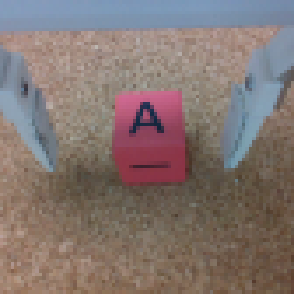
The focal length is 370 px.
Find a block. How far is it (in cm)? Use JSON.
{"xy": [148, 138], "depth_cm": 16.5}
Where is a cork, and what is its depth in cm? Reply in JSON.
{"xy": [148, 229], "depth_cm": 18.0}
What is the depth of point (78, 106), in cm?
23.3
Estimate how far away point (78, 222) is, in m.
0.185
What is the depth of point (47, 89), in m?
0.245
